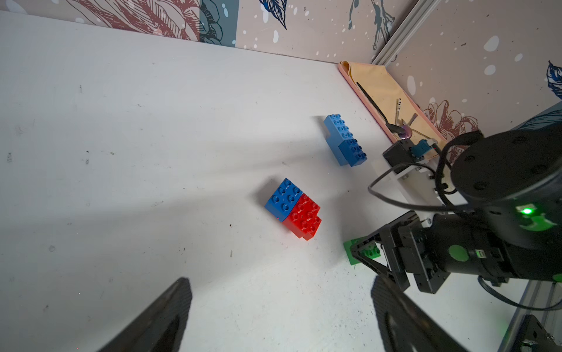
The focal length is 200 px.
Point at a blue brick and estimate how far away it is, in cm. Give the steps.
Position in the image: (282, 202)
Endpoints: (273, 214), (295, 185)
Apparent size = √((295 - 273)² + (214 - 185)²) = 36 px
True size ≈ 5.1 cm
Depth = focal length · true size / apparent size = 200 · 5.1 / 36 = 28.3 cm
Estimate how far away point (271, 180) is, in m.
0.32
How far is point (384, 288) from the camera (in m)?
0.09
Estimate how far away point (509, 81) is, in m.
0.52
